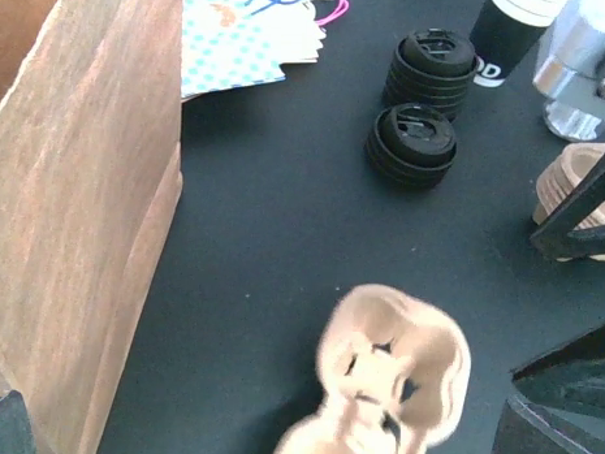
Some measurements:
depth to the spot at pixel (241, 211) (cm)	46.0
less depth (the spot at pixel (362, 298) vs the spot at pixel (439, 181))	spot at pixel (362, 298)
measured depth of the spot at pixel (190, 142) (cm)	49.3
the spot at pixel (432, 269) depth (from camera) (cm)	47.4
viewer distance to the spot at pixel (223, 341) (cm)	38.6
